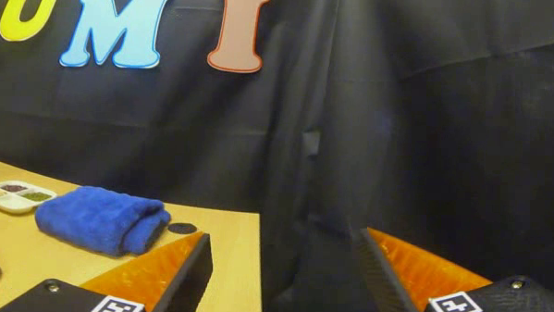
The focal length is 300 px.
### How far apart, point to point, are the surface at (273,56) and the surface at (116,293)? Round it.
0.64 metres

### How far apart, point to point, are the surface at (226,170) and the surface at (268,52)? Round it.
0.32 metres

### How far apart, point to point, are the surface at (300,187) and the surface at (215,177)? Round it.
0.19 metres

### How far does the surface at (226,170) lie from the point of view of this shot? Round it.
0.67 metres

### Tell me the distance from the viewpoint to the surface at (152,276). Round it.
0.09 metres

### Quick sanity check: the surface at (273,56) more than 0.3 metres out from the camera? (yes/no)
yes

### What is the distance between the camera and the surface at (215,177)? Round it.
0.67 metres

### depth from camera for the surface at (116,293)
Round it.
0.07 metres

